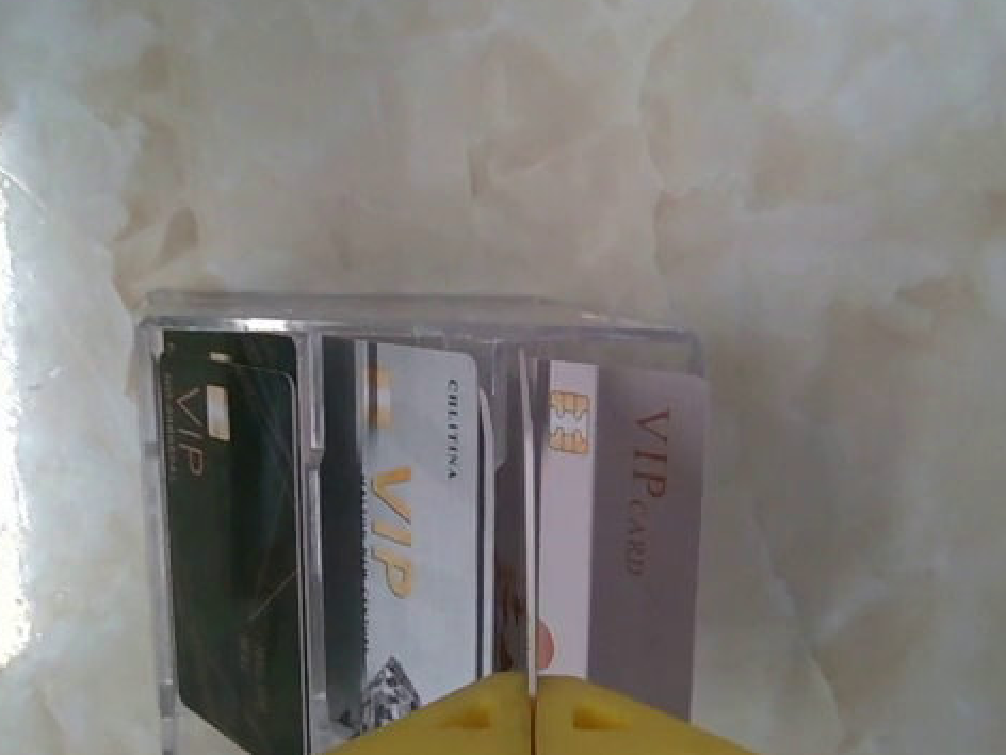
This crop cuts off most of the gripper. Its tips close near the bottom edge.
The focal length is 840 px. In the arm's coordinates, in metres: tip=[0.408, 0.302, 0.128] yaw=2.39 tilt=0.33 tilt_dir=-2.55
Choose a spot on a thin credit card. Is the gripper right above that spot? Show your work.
Thin credit card: pixel (531, 523)
Going straight down, the gripper lands at: (508, 560)
Error right in the picture: about 0.004 m
Error up in the picture: about 0.006 m
Picture right, in the arm's axes = (cos(yaw), sin(yaw)) = (cos(2.39), sin(2.39)) = (-0.731, 0.683)
Picture up, in the arm's axes = (-sin(yaw), cos(yaw)) = (-0.683, -0.731)
Move = error right * picture right + error up * picture up = 0.004 * (-0.731, 0.683) + 0.006 * (-0.683, -0.731) = (-0.007, -0.002) m
New position = tip + move = (0.408, 0.302) + (-0.007, -0.002) = (0.401, 0.300) m
Distance to move = sqrt((-0.007)^2 + (-0.002)^2) = 0.007 m
Lined up (within 0.02 m)? 0.007 < 0.02, so yes
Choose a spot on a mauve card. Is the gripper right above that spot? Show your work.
Mauve card: pixel (648, 523)
Going straight down, the gripper lands at: (508, 560)
Error right in the picture: about 0.024 m
Error up in the picture: about 0.008 m
Picture right, in the arm's axes = (cos(yaw), sin(yaw)) = (cos(2.39), sin(2.39)) = (-0.731, 0.683)
Picture up, in the arm's axes = (-sin(yaw), cos(yaw)) = (-0.683, -0.731)
Move = error right * picture right + error up * picture up = 0.024 * (-0.731, 0.683) + 0.008 * (-0.683, -0.731) = (-0.023, 0.011) m
New position = tip + move = (0.408, 0.302) + (-0.023, 0.011) = (0.385, 0.313) m
Distance to move = sqrt((-0.023)^2 + 0.011^2) = 0.025 m
Lined up (within 0.02 m)? 0.025 >= 0.02, so no
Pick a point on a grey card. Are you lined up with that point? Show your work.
Grey card: pixel (420, 523)
Going straight down, the gripper lands at: (508, 560)
Error right in the picture: about -0.016 m
Error up in the picture: about 0.004 m
Picture right, in the arm's axes = (cos(yaw), sin(yaw)) = (cos(2.39), sin(2.39)) = (-0.731, 0.683)
Picture up, in the arm's axes = (-sin(yaw), cos(yaw)) = (-0.683, -0.731)
Move = error right * picture right + error up * picture up = -0.016 * (-0.731, 0.683) + 0.004 * (-0.683, -0.731) = (0.009, -0.014) m
New position = tip + move = (0.408, 0.302) + (0.009, -0.014) = (0.417, 0.288) m
Distance to move = sqrt(0.009^2 + (-0.014)^2) = 0.017 m
Lined up (within 0.02 m)? 0.017 < 0.02, so yes
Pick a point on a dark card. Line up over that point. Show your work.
Dark card: pixel (235, 544)
Going straight down, the gripper lands at: (508, 560)
Error right in the picture: about -0.055 m
Error up in the picture: about -0.004 m
Picture right, in the arm's axes = (cos(yaw), sin(yaw)) = (cos(2.39), sin(2.39)) = (-0.731, 0.683)
Picture up, in the arm's axes = (-sin(yaw), cos(yaw)) = (-0.683, -0.731)
Move = error right * picture right + error up * picture up = -0.055 * (-0.731, 0.683) + (-0.004) * (-0.683, -0.731) = (0.043, -0.035) m
New position = tip + move = (0.408, 0.302) + (0.043, -0.035) = (0.451, 0.267) m
Distance to move = sqrt(0.043^2 + (-0.035)^2) = 0.055 m
Lined up already (within 0.02 m)? 0.055 >= 0.02, so no
